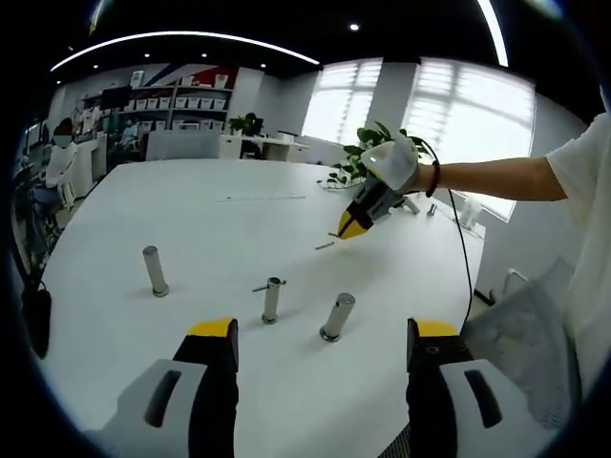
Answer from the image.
<question>How much distance separates the camera from the spot at pixel (463, 153)? [meters] Just the number.</question>
<answer>1.81</answer>
<question>Out of the spot at pixel (341, 154) and the spot at pixel (239, 212), which is closer in?</question>
<answer>spot at pixel (239, 212)</answer>
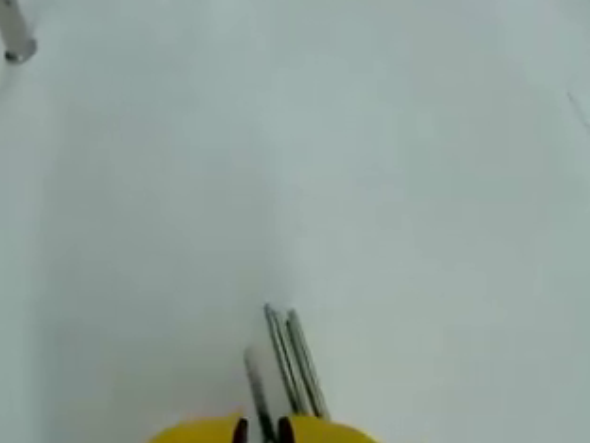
<question>How much distance separates the camera from the spot at pixel (78, 249)? [meters] Just the number.</question>
<answer>0.13</answer>
<question>Out of the spot at pixel (573, 134) and the spot at pixel (506, 317), which is closer in?</question>
<answer>spot at pixel (506, 317)</answer>
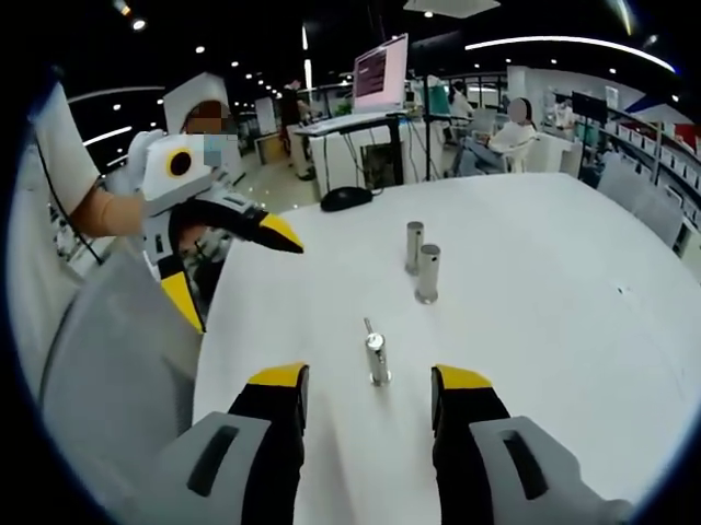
<question>How much distance separates the camera from the spot at pixel (543, 205)? [meters] Just the number.</question>
<answer>0.41</answer>
<question>Out of the spot at pixel (291, 98) and the spot at pixel (272, 179), which is closer in?</question>
<answer>spot at pixel (291, 98)</answer>
